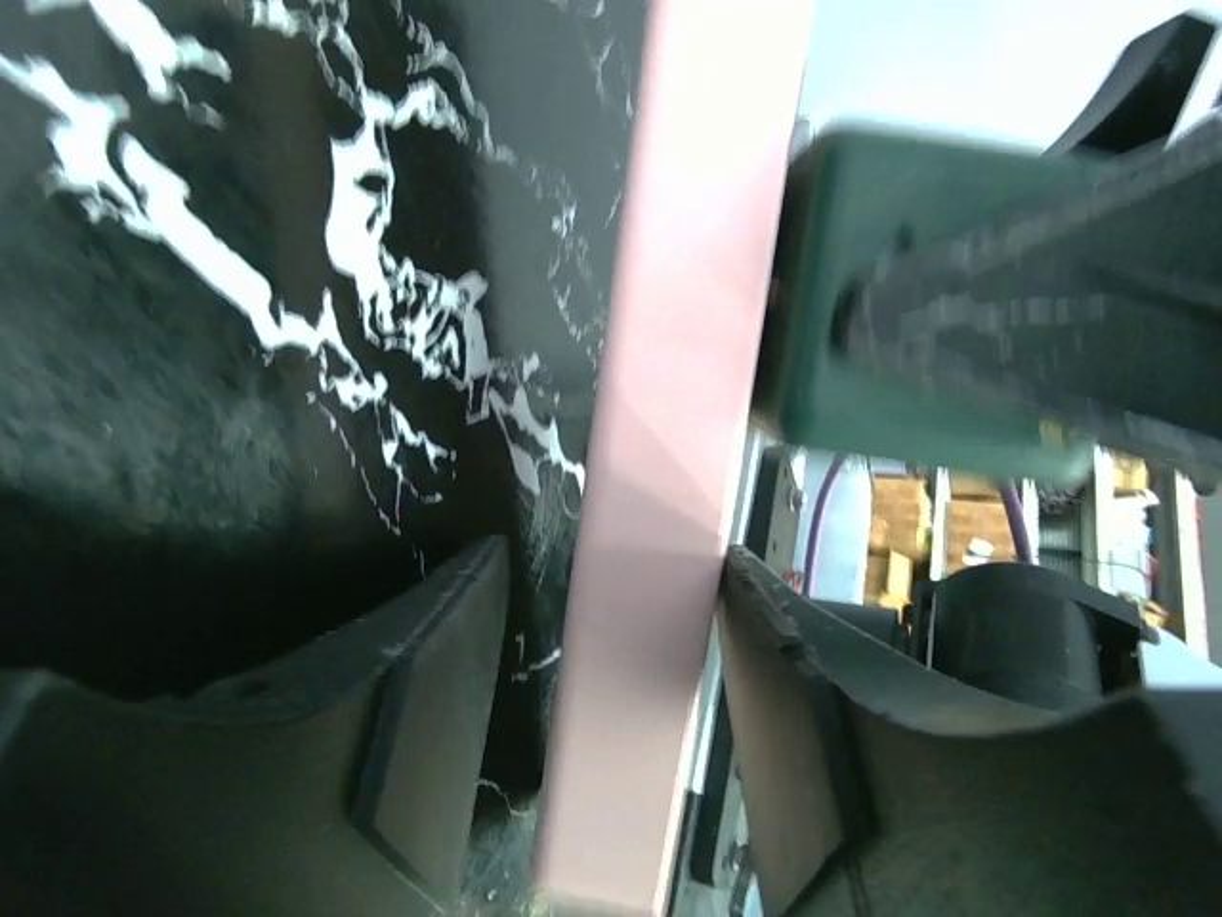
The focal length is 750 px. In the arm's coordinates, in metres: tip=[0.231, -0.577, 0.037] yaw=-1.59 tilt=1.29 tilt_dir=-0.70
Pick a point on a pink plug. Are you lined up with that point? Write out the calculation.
Pink plug: at (669, 440)
Where the gripper would land if lowered vertically: (500, 553)
Offset right in the picture ≈ -0.024 m, ignoring height (the point only appears right of the landing spot because of the viewpoint)
Offset up in the picture ≈ 0.025 m
Picture right, in the arm's axes = (cos(yaw), sin(yaw)) = (cos(-1.59), sin(-1.59)) = (-0.019, -1.000)
Picture up, in the arm's axes = (-sin(yaw), cos(yaw)) = (1.000, -0.019)
Move = offset right · picture right + offset up · picture up = -0.024 · (-0.019, -1.000) + 0.025 · (1.000, -0.019) = (0.025, 0.024) m
Target = tip + move = (0.231, -0.577) + (0.025, 0.024) = (0.256, -0.553) m
Distance to move = √(0.025² + 0.024²) = 0.035 m
Lined up (within 0.02 m)? 0.035 ≥ 0.02, so no
